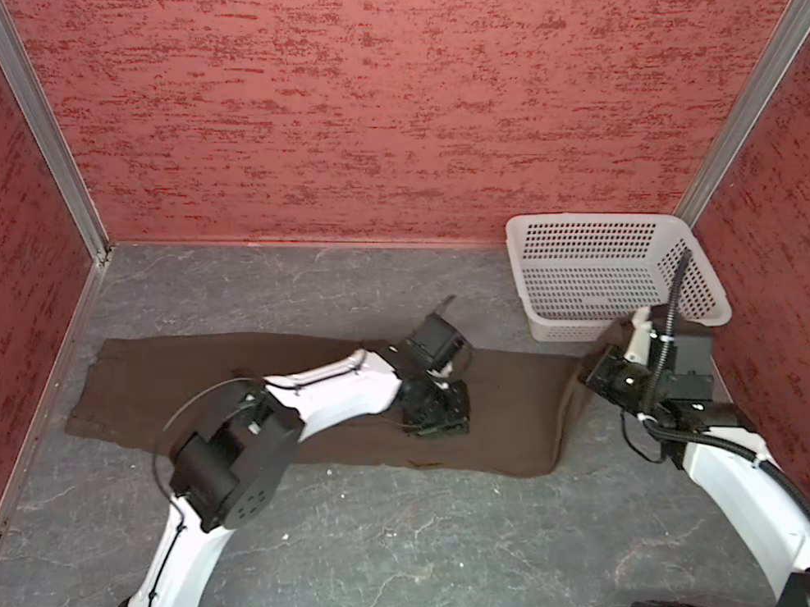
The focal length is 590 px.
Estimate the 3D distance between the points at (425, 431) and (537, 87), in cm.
59.9
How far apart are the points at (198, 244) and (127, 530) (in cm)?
59.3
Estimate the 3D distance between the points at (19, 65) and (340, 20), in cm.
51.7
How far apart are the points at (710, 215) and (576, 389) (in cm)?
54.3
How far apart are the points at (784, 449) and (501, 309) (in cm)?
49.9
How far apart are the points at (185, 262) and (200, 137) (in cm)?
26.2
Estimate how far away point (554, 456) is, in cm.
91.2
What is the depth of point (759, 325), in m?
1.00
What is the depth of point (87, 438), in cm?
95.0
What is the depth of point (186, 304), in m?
1.13
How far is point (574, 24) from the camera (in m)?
0.91
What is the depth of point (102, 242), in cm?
125.3
